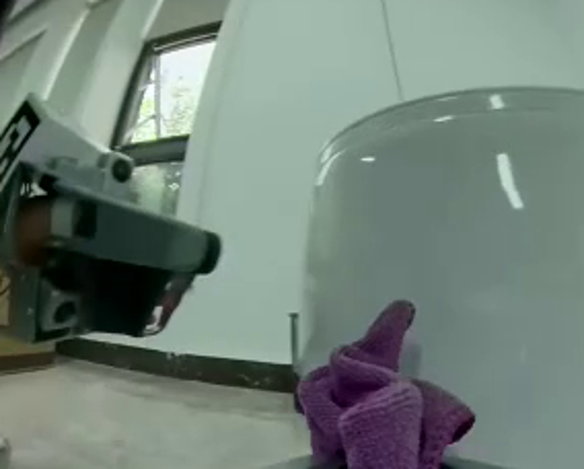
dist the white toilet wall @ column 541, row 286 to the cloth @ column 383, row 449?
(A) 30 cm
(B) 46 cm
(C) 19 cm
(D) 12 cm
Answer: D
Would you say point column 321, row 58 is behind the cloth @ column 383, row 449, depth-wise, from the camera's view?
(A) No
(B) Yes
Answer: B
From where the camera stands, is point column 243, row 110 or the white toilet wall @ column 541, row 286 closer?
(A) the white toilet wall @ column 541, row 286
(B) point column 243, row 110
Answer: A
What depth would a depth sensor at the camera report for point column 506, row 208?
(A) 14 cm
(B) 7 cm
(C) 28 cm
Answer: A
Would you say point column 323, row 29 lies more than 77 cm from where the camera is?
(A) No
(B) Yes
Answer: B
